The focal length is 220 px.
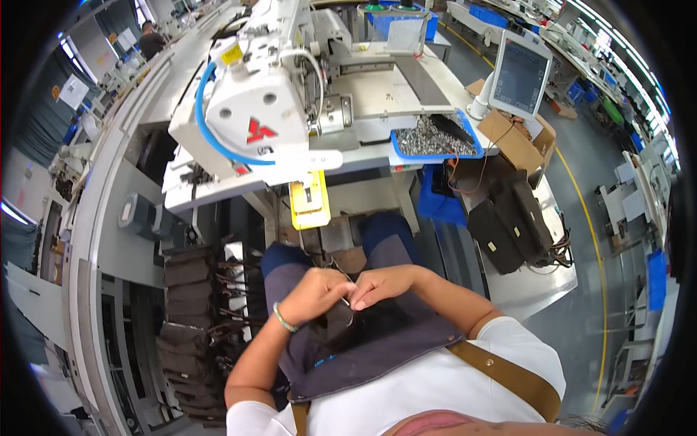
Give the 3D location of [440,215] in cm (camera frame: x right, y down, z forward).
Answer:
(42.3, -5.1, 93.0)

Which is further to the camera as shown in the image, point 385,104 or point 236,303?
point 236,303

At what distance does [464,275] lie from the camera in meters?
1.20

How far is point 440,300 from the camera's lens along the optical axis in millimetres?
359

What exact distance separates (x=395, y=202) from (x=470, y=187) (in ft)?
1.83

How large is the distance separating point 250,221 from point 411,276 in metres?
1.17

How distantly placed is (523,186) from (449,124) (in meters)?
0.32

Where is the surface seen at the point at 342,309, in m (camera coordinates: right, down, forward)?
(-0.005, 0.133, 0.346)

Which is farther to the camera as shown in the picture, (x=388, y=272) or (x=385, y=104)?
(x=385, y=104)

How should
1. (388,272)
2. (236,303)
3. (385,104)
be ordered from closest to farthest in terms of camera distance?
1. (388,272)
2. (385,104)
3. (236,303)

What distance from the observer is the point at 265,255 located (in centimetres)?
64.2

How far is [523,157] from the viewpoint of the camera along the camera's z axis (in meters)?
0.56

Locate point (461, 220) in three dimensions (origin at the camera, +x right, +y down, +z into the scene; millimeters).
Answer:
(509, -27, 883)

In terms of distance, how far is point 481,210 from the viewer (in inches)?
23.69

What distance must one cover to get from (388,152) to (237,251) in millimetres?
633

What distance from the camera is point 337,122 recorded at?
1.311ft

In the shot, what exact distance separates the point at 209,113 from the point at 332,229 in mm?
1042

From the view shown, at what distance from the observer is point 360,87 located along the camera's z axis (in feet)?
1.72

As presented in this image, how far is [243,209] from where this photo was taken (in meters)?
1.29

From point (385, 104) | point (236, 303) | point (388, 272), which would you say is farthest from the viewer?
point (236, 303)

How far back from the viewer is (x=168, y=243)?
789mm

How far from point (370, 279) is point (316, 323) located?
12.8cm
